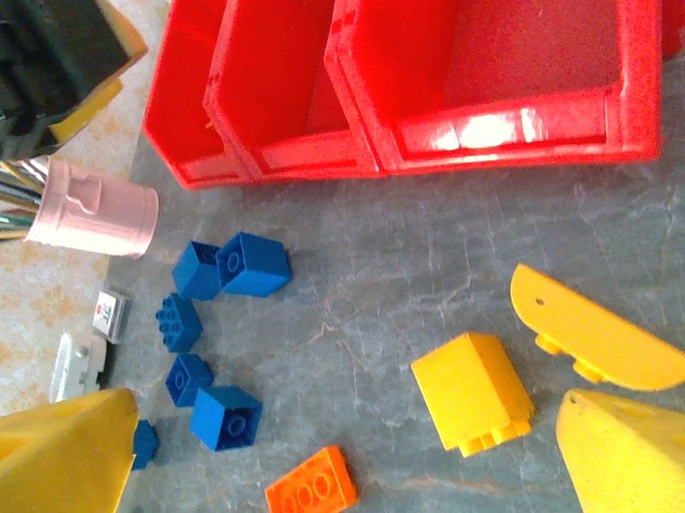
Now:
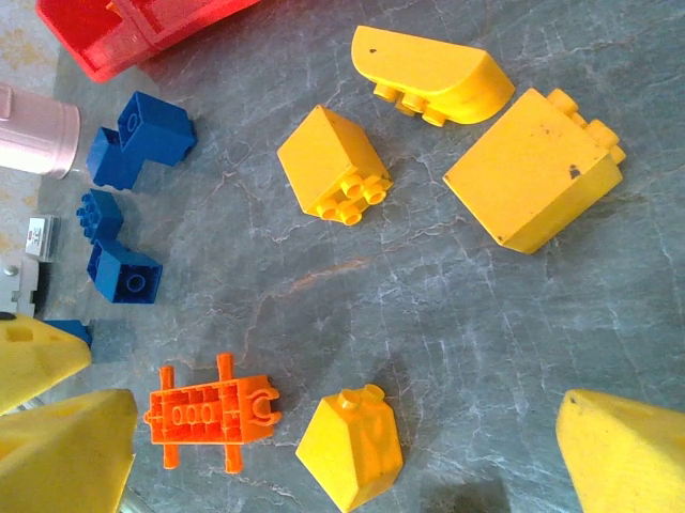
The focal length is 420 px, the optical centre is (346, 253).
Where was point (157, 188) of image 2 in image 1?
[244, 310]
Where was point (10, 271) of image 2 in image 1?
[80, 353]
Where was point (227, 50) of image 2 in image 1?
[331, 192]
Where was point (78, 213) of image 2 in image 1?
[158, 315]
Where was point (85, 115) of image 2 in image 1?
[164, 203]
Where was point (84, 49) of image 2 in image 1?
[180, 164]
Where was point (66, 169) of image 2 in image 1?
[142, 252]
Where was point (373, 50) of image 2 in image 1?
[539, 301]
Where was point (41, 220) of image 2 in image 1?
[111, 298]
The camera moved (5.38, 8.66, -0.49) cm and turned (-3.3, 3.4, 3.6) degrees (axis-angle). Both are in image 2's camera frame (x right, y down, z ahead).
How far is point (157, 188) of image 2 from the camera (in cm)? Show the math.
Match in image 1: (244, 310)
Lens distortion: small
Corrected for the turn = (244, 310) rotated by (3.3, -3.4, -3.6) degrees = (221, 293)
Parallax in y = 293 - 188 = 105 px
Pixels from centre = 293 - 253 = 40 px
Depth = (focal length * move down - pixels from centre * move ahead) / parallax = (420 * 8.66 - 40 * (-0.49)) / 105 = (3637.2 - (-19.6)) / 105 = 3656.8 / 105 = 34.8 cm
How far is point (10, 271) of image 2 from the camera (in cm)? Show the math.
Match in image 1: (80, 353)
Lens distortion: small
Corrected for the turn = (80, 353) rotated by (3.3, -3.4, -3.6) degrees = (54, 349)
Parallax in y = 349 - 271 = 78 px
Pixels from centre = 349 - 253 = 96 px
Depth = (focal length * move down - pixels from centre * move ahead) / parallax = (420 * 8.66 - 96 * (-0.49)) / 78 = (3637.2 - (-47.04)) / 78 = 3684.24 / 78 = 47.2 cm
